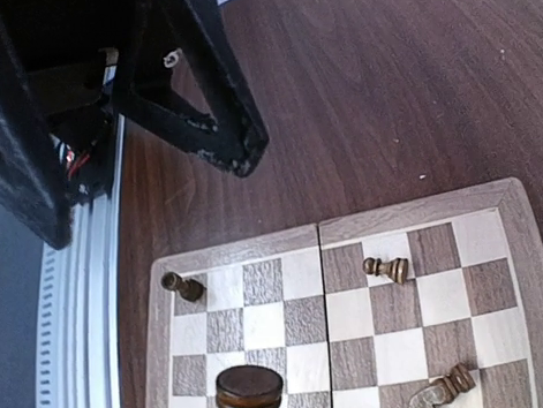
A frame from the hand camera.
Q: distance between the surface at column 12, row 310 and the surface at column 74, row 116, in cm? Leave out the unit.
25.6
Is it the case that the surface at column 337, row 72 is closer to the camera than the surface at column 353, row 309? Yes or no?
No.
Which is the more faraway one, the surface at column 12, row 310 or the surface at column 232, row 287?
surface at column 12, row 310
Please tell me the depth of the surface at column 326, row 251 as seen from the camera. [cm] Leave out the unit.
25.6
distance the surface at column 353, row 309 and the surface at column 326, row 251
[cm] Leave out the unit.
4.3
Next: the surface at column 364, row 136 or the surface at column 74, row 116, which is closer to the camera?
surface at column 364, row 136
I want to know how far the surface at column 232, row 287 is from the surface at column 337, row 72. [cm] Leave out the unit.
22.2
